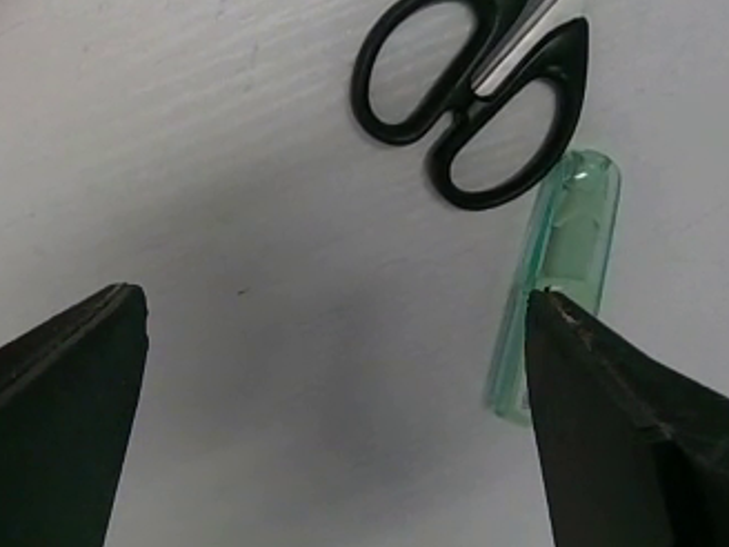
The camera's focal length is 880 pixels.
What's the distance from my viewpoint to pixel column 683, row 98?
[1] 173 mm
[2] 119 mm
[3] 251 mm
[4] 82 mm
[3]
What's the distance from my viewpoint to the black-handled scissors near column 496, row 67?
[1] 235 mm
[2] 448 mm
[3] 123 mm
[1]
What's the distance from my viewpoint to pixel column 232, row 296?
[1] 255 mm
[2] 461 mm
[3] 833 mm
[1]
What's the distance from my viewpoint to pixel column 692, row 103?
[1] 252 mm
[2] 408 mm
[1]
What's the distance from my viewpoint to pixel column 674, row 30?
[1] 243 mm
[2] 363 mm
[1]
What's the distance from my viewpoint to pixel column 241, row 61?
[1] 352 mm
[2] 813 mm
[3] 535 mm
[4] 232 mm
[4]
